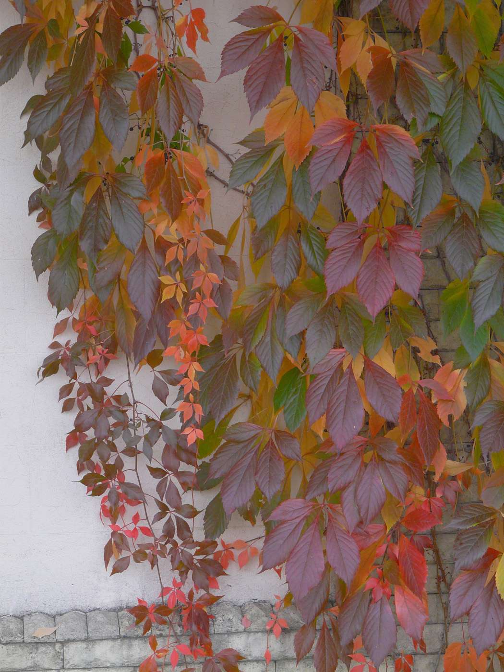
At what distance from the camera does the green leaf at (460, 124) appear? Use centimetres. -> Around 102.8 cm.
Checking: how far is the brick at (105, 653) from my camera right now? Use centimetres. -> Around 135.4 cm.
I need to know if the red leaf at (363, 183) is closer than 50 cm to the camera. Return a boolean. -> False
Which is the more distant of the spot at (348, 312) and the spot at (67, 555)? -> The spot at (67, 555).
